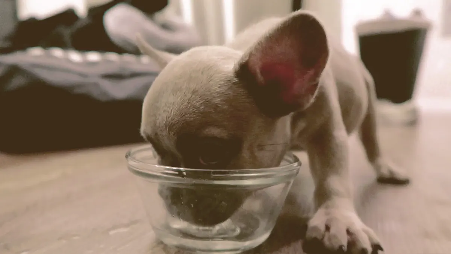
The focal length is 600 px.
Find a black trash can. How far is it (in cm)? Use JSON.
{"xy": [393, 54], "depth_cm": 184.1}
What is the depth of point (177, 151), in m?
0.64
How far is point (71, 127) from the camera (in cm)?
140.6
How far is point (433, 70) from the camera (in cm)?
217.1
